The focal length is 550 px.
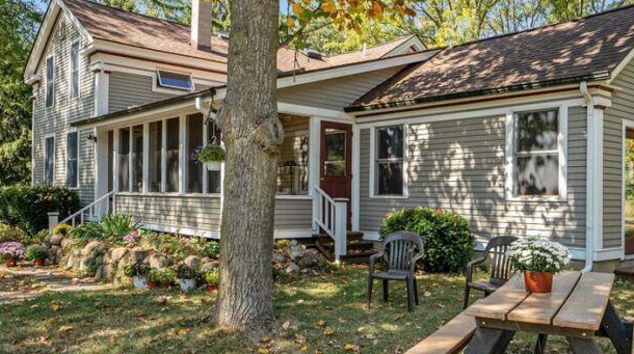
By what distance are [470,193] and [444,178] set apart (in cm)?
62

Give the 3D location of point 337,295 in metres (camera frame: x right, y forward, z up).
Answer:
(0.27, 7.08, -1.54)

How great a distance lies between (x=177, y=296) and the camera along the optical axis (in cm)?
707

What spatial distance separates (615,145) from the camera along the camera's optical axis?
26.7ft

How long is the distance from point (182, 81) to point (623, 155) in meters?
11.3

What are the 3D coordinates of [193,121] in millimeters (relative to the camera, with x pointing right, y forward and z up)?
(-2541, 11636, 1143)

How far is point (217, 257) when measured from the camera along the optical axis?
9.01m

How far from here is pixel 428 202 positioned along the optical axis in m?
10.1

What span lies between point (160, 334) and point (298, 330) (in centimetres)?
129

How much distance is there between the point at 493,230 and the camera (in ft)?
29.6

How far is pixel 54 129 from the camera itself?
17651mm

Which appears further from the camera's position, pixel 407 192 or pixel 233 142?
pixel 407 192

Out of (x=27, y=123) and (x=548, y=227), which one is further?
(x=27, y=123)

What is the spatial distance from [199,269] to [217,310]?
2954 millimetres

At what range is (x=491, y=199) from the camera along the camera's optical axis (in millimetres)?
9087

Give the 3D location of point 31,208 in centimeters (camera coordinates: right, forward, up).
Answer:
(-711, 1435, -79)

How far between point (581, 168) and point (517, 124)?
1343 mm

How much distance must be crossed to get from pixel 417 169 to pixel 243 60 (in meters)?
5.76

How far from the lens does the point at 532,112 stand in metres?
8.58

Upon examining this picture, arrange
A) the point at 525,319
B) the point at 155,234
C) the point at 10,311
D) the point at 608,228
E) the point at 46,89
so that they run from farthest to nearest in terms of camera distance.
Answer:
the point at 46,89
the point at 155,234
the point at 608,228
the point at 10,311
the point at 525,319

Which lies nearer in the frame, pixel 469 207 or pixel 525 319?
pixel 525 319

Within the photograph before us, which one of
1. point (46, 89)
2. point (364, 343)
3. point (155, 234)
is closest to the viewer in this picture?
point (364, 343)

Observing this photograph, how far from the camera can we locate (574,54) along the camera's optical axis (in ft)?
28.5
